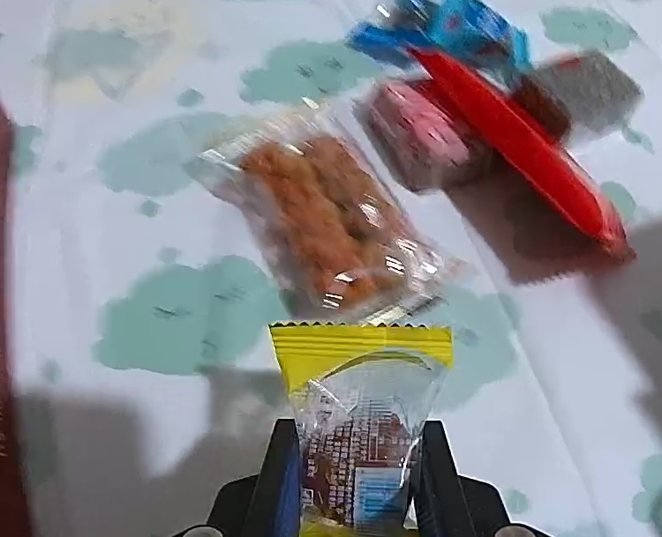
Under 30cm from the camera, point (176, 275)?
yep
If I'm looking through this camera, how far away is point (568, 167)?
17.2cm
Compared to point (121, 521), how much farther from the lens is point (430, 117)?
5.2cm
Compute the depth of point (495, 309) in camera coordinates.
18.9cm
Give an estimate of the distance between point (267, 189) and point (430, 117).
6.8cm
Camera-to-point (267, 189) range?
19.2cm
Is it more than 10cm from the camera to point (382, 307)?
yep
